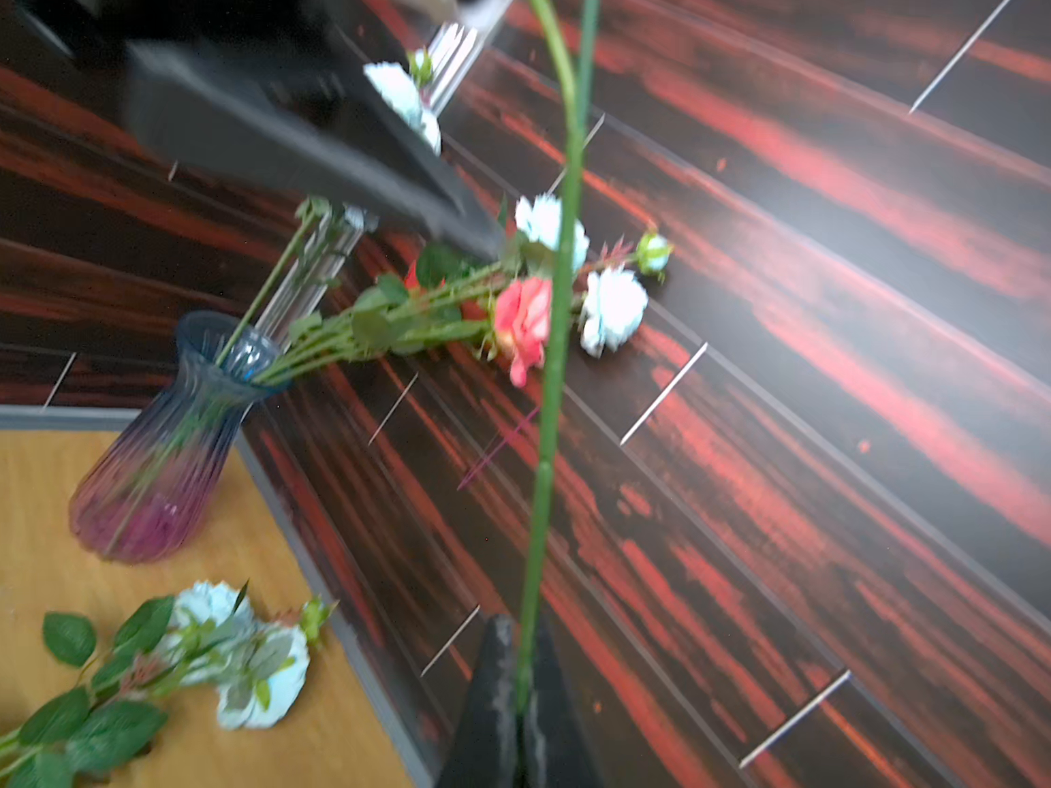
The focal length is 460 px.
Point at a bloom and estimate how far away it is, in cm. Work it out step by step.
Pixel: (615, 304)
Edges: (583, 308), (641, 318)
Size in the image = √((641 − 583)² + (318 − 308)²) = 59 px
Real size ≈ 5.0 cm
Distance = focal length × real size / size in the image = 460 × 5.0 / 59 = 39.0 cm
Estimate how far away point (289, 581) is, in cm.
54.2
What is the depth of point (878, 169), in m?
0.365
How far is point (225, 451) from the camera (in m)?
0.451
